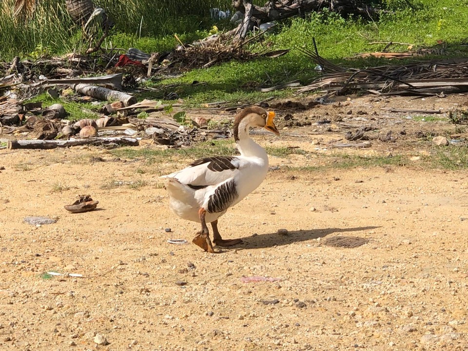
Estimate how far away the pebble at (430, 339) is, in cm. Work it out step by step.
Edge pixels: (419, 339), (438, 339)
Physical size ≈ 10.1 cm
Apparent size = 438 − 419 = 19 px
Focal length ≈ 1320 px
Depth = focal length × physical size / apparent size = 1320 × 10.1 / 19 = 701.7 cm
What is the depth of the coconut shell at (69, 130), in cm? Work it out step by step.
Edge pixels: (61, 131), (75, 131)
Physical size ≈ 21.8 cm
Apparent size = 75 − 61 = 14 px
Depth = focal length × physical size / apparent size = 1320 × 21.8 / 14 = 2055.4 cm
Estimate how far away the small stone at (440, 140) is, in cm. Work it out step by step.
Edge pixels: (432, 141), (447, 140)
Physical size ≈ 21.1 cm
Apparent size = √((447 − 432)² + (141 − 140)²) = 15 px
Depth = focal length × physical size / apparent size = 1320 × 21.1 / 15 = 1856.8 cm
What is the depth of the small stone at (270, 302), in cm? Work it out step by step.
Edge pixels: (261, 302), (279, 301)
Physical size ≈ 11.2 cm
Apparent size = √((279 − 261)² + (302 − 301)²) = 18 px
Depth = focal length × physical size / apparent size = 1320 × 11.2 / 18 = 821.3 cm
